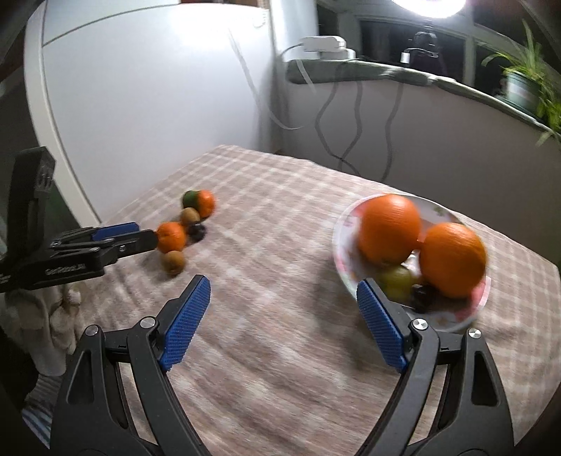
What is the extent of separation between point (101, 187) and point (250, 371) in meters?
0.417

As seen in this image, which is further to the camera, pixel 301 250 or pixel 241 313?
pixel 301 250

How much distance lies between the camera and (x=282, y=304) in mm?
189

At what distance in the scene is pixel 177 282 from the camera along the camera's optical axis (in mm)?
212

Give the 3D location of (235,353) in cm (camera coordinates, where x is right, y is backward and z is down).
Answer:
(-3.9, -15.3, 11.0)

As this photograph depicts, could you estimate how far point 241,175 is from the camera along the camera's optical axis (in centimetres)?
37.3

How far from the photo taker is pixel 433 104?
1.221ft

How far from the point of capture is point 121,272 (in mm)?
221

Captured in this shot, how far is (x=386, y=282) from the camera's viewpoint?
16.1cm

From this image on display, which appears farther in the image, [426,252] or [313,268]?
[313,268]

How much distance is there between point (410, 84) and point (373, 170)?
285 mm

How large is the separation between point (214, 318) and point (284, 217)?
15.4 centimetres

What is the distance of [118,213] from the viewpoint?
326 millimetres

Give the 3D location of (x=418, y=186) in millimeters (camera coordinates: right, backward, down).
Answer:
(395, -532, -102)

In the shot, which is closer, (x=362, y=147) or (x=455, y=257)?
(x=455, y=257)

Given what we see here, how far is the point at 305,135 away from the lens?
2.155 feet

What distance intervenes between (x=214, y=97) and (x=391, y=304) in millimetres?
557
